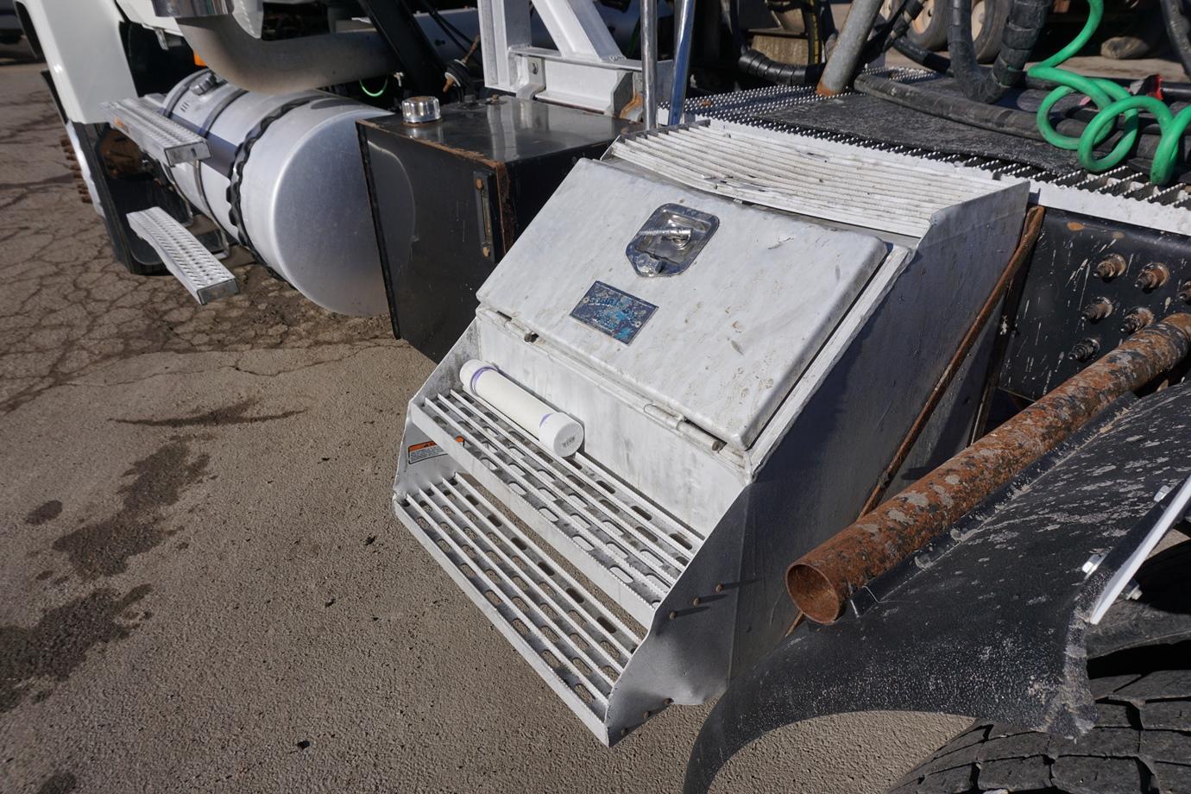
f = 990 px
How far does the camera sit from the black rubber hose at (778, 69)? Tell me briefly. -> Approximately 2.53m.
What's the camera depth reading for the chrome latch? Tell me briefly. -> Somewhere near 1.57m.
Pick the farther one: the flexible exhaust pipe at (285, 56) or the white plastic cylinder. Answer in a sentence. -> The farther one is the flexible exhaust pipe.
checking depth order, the point at (289, 231) or the steel rod at (960, 352) nearer the camera? Answer in a sentence. -> The steel rod at (960, 352) is in front.
